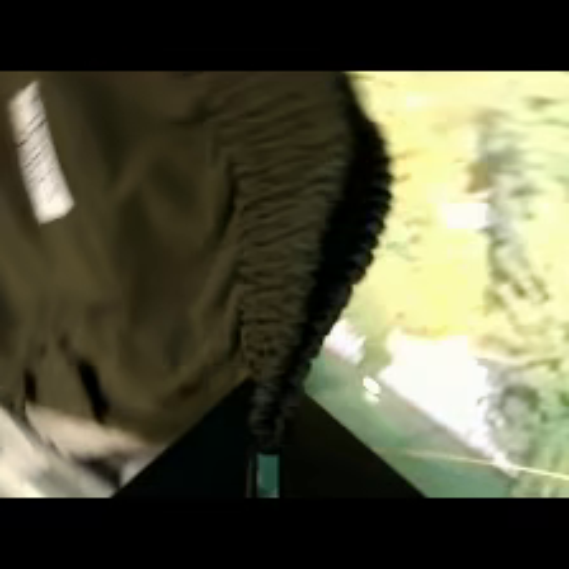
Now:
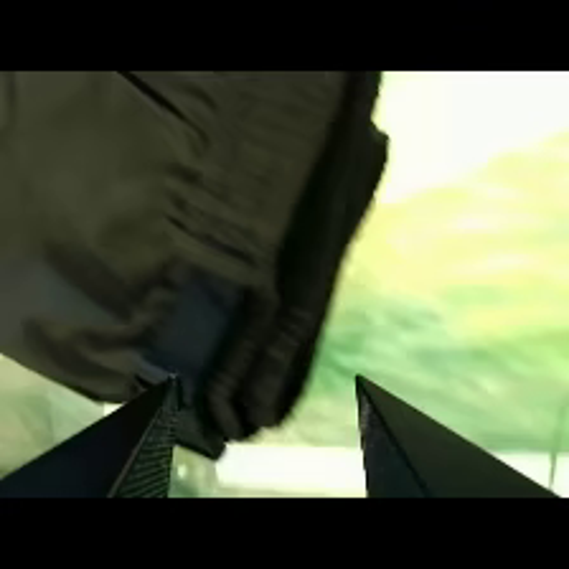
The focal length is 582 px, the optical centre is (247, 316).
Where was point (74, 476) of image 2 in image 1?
on the gripper
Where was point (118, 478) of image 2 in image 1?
on the gripper
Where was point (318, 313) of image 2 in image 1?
moved
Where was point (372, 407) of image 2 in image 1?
on the gripper
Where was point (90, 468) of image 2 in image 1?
on the gripper
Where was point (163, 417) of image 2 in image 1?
on the gripper
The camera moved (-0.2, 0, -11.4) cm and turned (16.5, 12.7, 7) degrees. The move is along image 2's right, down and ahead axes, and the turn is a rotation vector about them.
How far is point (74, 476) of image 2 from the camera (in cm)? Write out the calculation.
In image 1: it moves with the camera, so can't triangulate
Estimated depth: about 10.5 cm
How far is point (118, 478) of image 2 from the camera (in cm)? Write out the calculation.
In image 1: it moves with the camera, so can't triangulate
Estimated depth: about 11.3 cm
